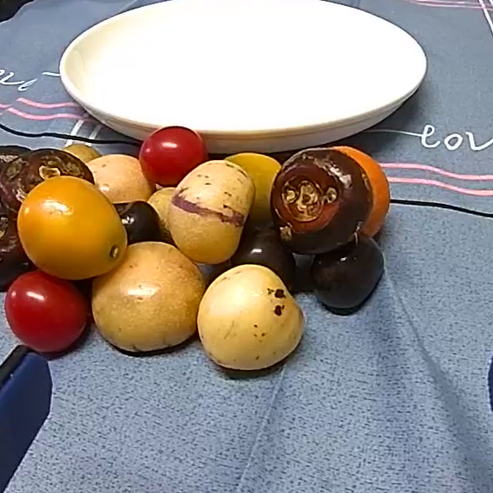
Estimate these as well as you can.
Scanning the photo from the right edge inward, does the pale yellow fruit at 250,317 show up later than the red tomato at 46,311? No
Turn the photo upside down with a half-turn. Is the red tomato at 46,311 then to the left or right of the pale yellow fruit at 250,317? Right
